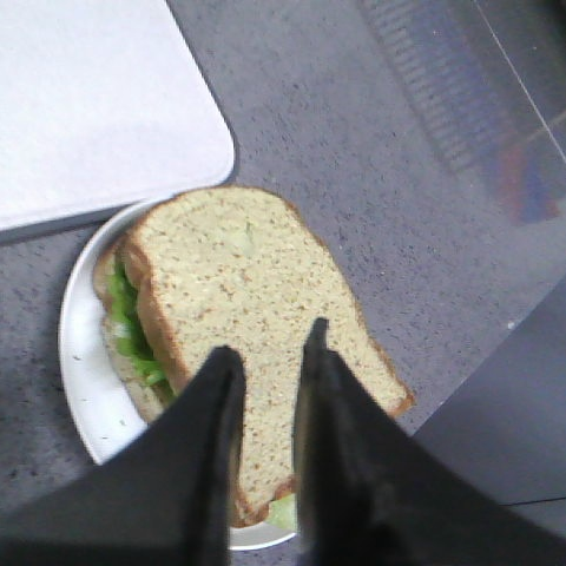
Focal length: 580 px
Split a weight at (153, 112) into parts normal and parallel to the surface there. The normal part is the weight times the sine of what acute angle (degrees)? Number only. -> 89
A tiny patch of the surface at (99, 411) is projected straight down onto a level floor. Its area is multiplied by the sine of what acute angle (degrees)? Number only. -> 78
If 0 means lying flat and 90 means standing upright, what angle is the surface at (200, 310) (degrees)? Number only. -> 7
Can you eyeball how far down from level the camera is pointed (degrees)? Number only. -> 43
